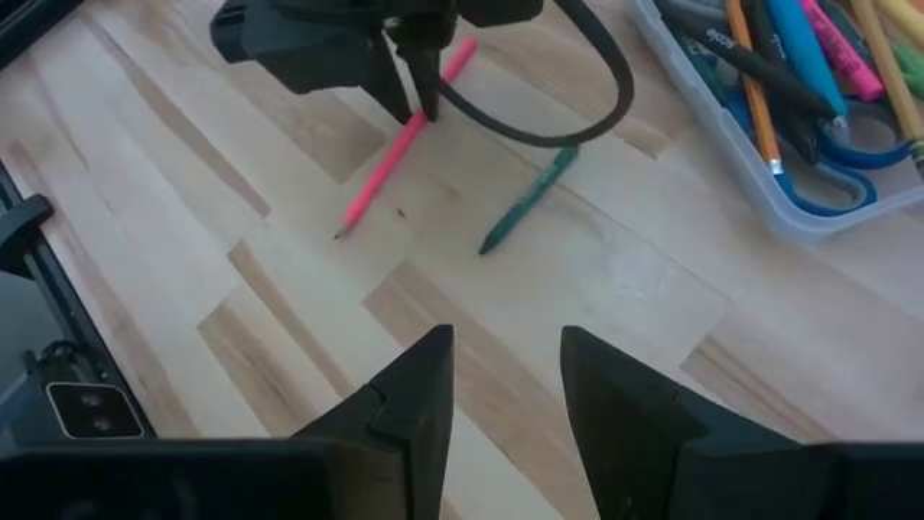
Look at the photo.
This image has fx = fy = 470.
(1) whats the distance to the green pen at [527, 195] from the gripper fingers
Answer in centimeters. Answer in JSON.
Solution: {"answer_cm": 18.3}
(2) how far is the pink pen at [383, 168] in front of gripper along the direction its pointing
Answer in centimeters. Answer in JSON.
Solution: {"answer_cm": 21.5}
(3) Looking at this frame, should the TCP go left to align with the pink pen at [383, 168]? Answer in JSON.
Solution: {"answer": true}
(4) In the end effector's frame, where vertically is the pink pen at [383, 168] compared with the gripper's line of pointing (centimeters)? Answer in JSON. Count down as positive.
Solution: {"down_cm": -0.5}
